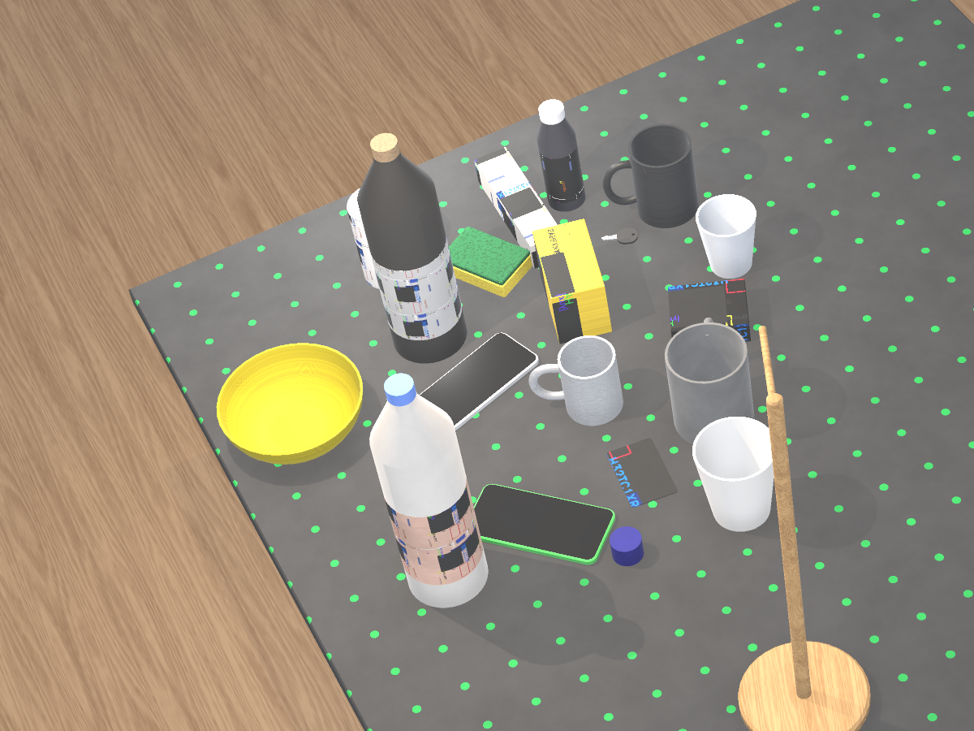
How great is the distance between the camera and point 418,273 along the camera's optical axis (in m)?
2.921

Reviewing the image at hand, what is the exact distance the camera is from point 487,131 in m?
4.465

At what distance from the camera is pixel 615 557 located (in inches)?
109.63

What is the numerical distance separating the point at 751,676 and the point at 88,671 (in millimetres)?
1442

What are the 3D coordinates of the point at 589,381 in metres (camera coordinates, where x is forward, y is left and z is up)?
(2.872, -0.113, -0.017)

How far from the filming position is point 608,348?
2.906 metres

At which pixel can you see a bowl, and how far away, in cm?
(290, 403), 301.2 cm

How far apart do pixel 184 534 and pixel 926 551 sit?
5.006 ft

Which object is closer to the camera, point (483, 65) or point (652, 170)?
point (652, 170)

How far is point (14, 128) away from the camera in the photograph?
15.273 ft

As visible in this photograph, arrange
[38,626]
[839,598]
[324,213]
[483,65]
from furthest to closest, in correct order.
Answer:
[483,65], [38,626], [324,213], [839,598]

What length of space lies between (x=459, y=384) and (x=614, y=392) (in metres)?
0.192

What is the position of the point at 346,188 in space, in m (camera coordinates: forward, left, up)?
(4.420, 0.239, 0.300)

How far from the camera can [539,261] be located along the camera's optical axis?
9.976 feet

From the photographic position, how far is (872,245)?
3.051 m

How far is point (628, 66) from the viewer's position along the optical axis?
14.844 ft

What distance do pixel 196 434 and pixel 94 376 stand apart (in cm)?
23.1

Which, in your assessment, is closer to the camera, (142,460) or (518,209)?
(518,209)

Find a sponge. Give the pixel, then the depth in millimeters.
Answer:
(489, 261), 3088 millimeters
